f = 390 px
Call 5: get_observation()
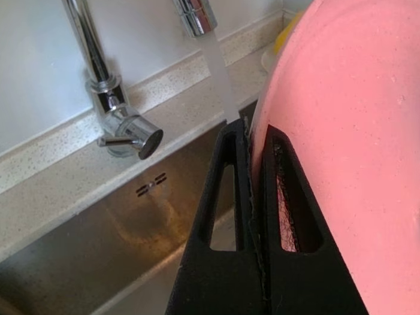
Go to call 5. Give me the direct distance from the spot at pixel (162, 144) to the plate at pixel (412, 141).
around 14.7 in
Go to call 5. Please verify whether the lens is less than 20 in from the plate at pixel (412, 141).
yes
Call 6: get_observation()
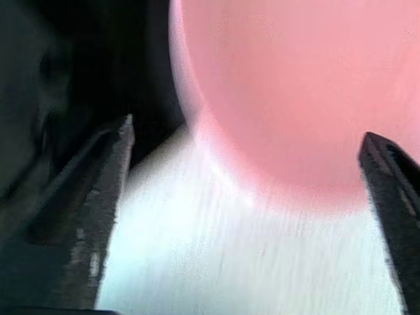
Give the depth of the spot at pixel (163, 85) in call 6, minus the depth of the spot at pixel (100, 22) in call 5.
-10.6 in
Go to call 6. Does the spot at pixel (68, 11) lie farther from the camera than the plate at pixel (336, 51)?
no
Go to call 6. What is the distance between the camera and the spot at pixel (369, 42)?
around 8.8 in
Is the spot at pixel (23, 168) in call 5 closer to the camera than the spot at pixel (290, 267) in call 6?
no
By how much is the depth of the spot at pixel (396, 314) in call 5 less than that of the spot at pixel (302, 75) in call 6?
1.1 in
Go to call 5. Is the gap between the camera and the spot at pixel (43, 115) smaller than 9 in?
no
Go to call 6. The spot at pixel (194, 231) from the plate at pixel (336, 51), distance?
around 5.1 in
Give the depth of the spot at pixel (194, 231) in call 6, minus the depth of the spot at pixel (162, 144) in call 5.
-11.8 in
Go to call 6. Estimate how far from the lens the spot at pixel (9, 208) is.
around 7.7 in
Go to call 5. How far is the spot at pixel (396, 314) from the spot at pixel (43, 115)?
around 17.7 in
